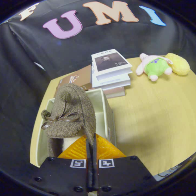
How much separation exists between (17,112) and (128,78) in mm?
773

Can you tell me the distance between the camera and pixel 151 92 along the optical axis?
14.82 inches

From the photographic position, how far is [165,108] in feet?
1.023

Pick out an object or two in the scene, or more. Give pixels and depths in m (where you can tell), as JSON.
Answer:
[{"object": "ribbon bow", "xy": [71, 114]}, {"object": "pale yellow wooden tabletop", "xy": [161, 114], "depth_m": 0.303}]

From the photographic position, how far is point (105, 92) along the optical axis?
40.0cm

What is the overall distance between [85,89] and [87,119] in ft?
1.051

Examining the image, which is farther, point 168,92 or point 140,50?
point 140,50

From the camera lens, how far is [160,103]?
333 mm

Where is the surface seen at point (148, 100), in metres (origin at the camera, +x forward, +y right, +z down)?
(0.360, 0.233, 0.011)

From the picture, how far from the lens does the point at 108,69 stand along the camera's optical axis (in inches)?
15.21

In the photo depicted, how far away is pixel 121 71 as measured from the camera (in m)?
0.376

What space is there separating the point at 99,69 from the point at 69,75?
260mm

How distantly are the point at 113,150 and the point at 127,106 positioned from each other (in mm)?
310

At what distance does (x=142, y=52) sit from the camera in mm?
648

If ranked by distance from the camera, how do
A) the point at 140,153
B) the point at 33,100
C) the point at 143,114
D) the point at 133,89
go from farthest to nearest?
1. the point at 33,100
2. the point at 133,89
3. the point at 143,114
4. the point at 140,153

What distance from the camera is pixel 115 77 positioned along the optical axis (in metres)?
0.387

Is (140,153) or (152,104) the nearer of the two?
(140,153)

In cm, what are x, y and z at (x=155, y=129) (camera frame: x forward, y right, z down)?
(27.7, 22.7, 13.7)
